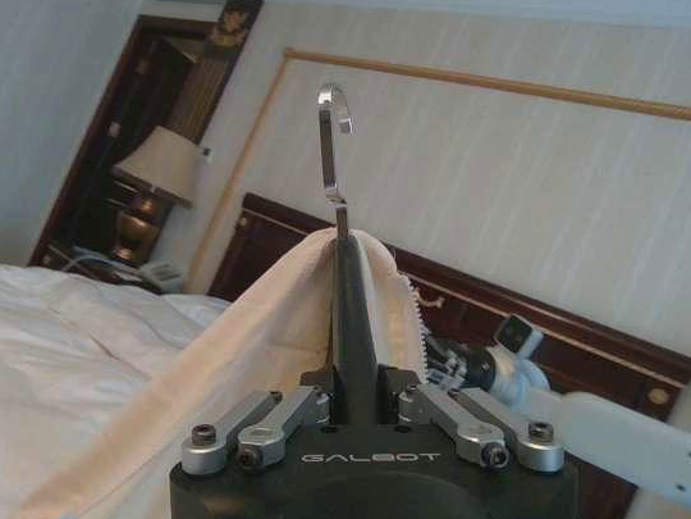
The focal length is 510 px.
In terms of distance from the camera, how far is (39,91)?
3.066 meters

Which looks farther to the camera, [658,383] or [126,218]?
[126,218]

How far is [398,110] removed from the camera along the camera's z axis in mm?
2254

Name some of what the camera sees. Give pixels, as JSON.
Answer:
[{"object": "cream fabric", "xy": [225, 362]}]

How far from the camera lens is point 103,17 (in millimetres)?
3240

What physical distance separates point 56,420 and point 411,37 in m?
2.132

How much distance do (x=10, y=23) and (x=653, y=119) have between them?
10.808 ft

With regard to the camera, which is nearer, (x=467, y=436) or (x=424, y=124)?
(x=467, y=436)

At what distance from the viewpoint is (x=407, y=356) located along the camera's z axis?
27.4 centimetres

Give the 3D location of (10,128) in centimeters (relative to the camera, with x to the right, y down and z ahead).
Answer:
(-204.1, -79.8, 300.3)

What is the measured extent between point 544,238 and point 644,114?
0.543m

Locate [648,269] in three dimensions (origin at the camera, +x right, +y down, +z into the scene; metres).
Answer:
(0.980, 0.033, 1.659)

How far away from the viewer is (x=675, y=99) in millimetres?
1759

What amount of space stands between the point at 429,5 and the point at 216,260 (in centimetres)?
156.4

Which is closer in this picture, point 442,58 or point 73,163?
point 442,58

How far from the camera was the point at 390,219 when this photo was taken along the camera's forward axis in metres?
2.136

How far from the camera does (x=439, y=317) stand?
1.902 metres

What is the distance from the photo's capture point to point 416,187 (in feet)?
6.954
